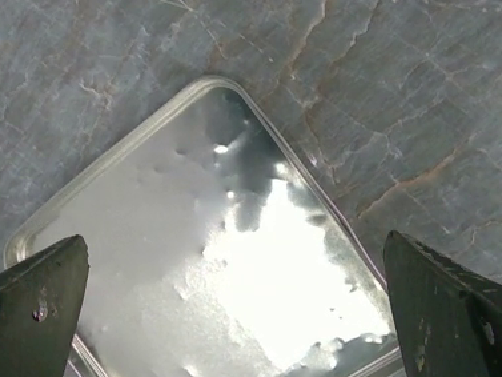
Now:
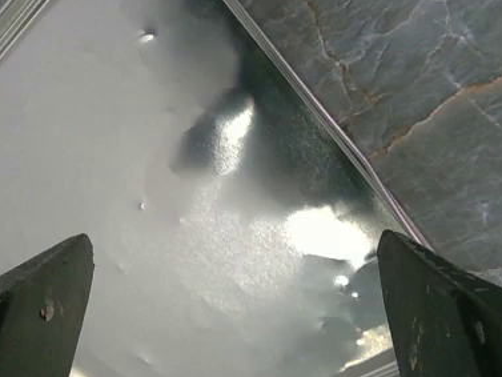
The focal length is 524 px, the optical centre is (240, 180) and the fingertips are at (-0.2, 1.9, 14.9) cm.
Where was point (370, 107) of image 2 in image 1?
[347, 192]
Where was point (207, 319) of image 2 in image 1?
[239, 336]
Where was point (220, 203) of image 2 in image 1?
[255, 249]
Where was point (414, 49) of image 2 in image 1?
[371, 160]
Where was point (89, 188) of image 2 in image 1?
[169, 240]
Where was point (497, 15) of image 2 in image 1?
[414, 143]
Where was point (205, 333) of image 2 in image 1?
[237, 347]
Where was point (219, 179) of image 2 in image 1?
[255, 234]
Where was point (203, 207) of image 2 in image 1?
[244, 252]
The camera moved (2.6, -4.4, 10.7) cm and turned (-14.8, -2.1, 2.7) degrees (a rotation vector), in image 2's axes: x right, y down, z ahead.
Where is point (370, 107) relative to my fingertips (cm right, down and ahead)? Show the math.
Match in image 1: (347, 192)
Lens distortion: small
Corrected for the turn = (347, 192) rotated by (14.8, 2.1, -2.7) degrees = (368, 48)
Parallax in y = 48 - 107 = -59 px
Pixels from centre = 48 - 180 = -132 px
Depth = (focal length × move down - pixels from centre × move ahead) / parallax = (524 × (-4.4) - (-132) × 10.7) / (-59) = (-2305.6 - (-1412.4)) / (-59) = -893.2 / (-59) = 15.1 cm
Right of the camera = (x - centre x) × depth / focal length = (370 - 240) × 15.1 / 524 = 3.7 cm
Down from the camera = (y - centre y) × depth / focal length = (107 - 180) × 15.1 / 524 = -2.1 cm
From the fingertips = (right, down, depth) - fingertips = (3.7, -2.1, 15.1) - (-0.2, 1.9, 14.9) = (3.9, -4.0, 0.2) cm
If I closed now, would that point be between the fingertips? no
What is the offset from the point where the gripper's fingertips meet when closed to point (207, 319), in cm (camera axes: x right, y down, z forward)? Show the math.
Match in image 1: (239, 336)
Lens distortion: small
Corrected for the turn = (239, 336) rotated by (14.8, 2.1, -2.7) degrees = (262, 196)
Parallax in y = 196 - 319 = -123 px
Pixels from centre = 196 - 180 = 16 px
Depth = (focal length × move down - pixels from centre × move ahead) / parallax = (524 × (-4.4) - 16 × 10.7) / (-123) = (-2305.6 - 171.2) / (-123) = -2476.8 / (-123) = 20.1 cm
Right of the camera = (x - centre x) × depth / focal length = (207 - 240) × 20.1 / 524 = -1.3 cm
Down from the camera = (y - centre y) × depth / focal length = (319 - 180) × 20.1 / 524 = 5.3 cm
From the fingertips = (right, down, depth) - fingertips = (-1.3, 5.3, 20.1) - (-0.2, 1.9, 14.9) = (-1.1, 3.4, 5.2) cm
If I closed now, would that point be between the fingertips? no
